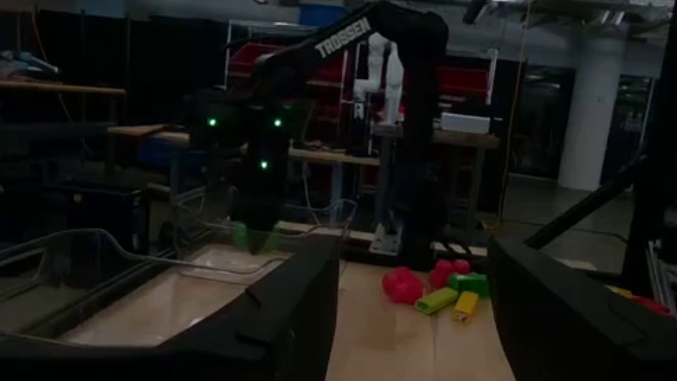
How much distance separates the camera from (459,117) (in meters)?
2.543

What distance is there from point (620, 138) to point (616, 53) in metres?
0.844

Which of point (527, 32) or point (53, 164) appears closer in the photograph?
point (53, 164)

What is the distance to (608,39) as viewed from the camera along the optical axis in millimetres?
4192

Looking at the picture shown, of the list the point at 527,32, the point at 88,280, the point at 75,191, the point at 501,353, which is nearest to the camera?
the point at 501,353

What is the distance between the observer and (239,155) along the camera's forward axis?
2.023ft

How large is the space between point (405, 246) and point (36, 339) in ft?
1.673

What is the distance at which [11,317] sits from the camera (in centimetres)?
46.6

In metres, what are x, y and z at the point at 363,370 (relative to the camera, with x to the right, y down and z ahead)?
(0.027, 0.186, 0.468)

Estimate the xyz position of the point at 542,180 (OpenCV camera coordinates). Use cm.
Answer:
(205.4, -10.4, 436.0)

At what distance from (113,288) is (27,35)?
4.945 meters

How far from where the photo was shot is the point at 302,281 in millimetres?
80

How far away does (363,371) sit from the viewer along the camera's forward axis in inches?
18.31

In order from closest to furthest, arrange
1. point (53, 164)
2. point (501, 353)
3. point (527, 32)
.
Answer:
point (501, 353), point (53, 164), point (527, 32)

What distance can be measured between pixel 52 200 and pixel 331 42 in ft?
7.638

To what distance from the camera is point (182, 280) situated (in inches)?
25.67

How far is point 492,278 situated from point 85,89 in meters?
3.947

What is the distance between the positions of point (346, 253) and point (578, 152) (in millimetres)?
4261

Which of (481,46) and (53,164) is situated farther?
(481,46)

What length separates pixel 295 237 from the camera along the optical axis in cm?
84.1

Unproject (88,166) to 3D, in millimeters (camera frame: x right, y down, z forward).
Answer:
(-1869, -185, 3535)

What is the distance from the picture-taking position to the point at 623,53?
419.0cm

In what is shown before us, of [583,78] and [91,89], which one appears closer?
[91,89]
